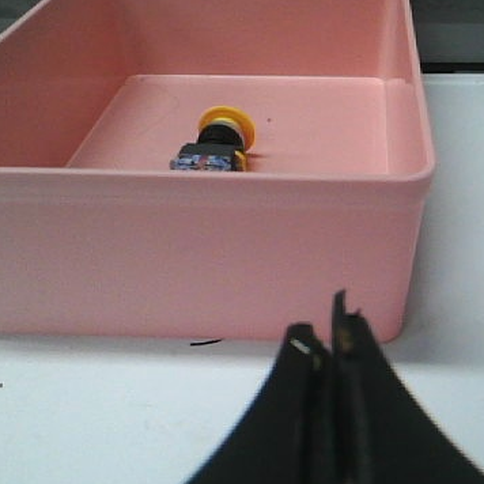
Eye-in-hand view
[request] How far is it from the fingertips to the button at [214, 144]? (in centimetres) Answer in a sentence.
[reply] The distance from the fingertips to the button at [214, 144] is 31.1cm.
